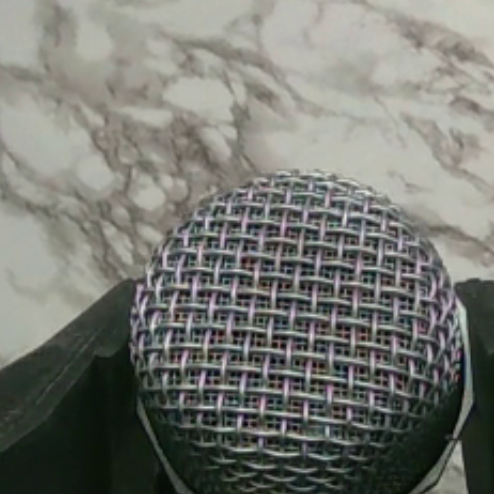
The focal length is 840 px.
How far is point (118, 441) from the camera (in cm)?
11.2
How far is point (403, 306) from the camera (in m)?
0.113
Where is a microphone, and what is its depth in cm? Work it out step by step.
Location: (302, 347)
Opposite edges: (131, 363), (466, 348)
Size in the image = sqrt((466 - 131)^2 + (363 - 348)^2) = 335 px
True size ≈ 4.6 cm
Depth = focal length * true size / size in the image = 840 * 4.6 / 335 = 11.5 cm
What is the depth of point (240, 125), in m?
0.646
